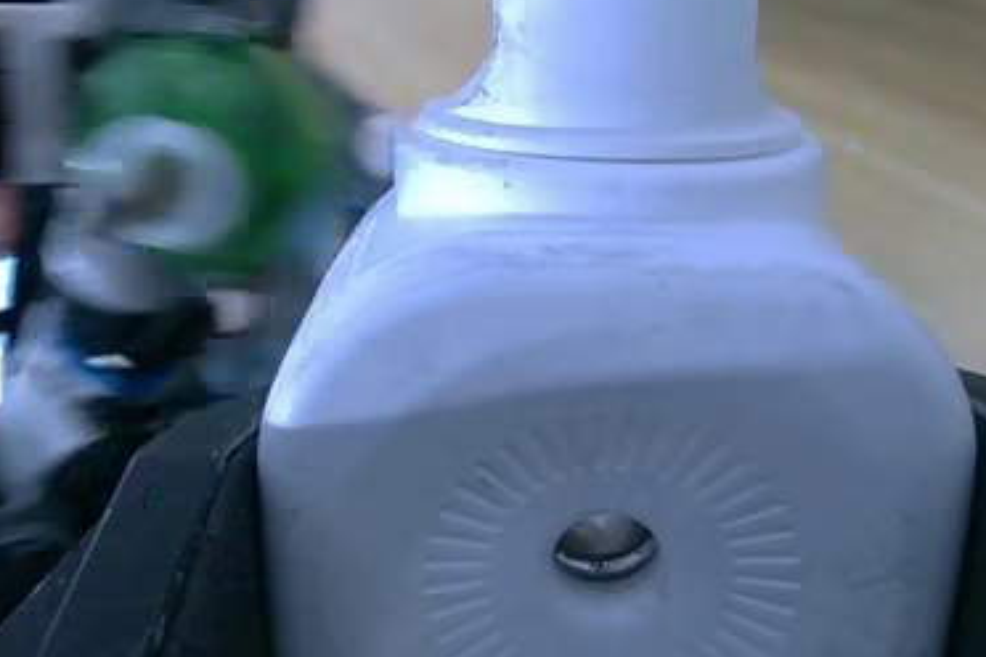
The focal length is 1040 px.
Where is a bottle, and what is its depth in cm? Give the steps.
Position in the image: (618, 456)
Edges: (311, 308), (905, 308)
Apparent size = 905 − 311 = 594 px
Actual size ≈ 4.5 cm
Distance = focal length × actual size / apparent size = 1040 × 4.5 / 594 = 7.9 cm
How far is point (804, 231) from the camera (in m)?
0.081
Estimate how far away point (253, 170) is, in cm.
23.2
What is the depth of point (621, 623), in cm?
8.4
